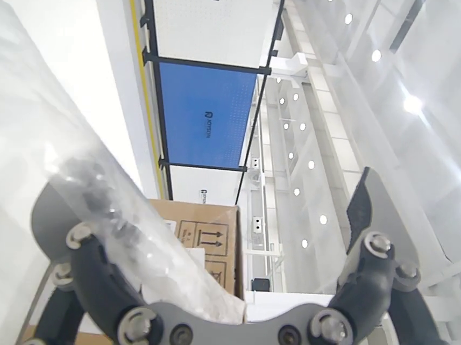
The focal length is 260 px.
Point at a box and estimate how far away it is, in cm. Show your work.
Location: (213, 228)
Opposite edges: (198, 248), (238, 210)
Size in pixels = √((238 − 198)² + (248 − 210)²) = 55 px
Real size ≈ 5.7 cm
Depth = focal length × real size ÷ size in pixels = 260 × 5.7 ÷ 55 = 26.9 cm
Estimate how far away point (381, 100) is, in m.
5.264
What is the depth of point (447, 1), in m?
3.853
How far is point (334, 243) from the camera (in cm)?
563.7
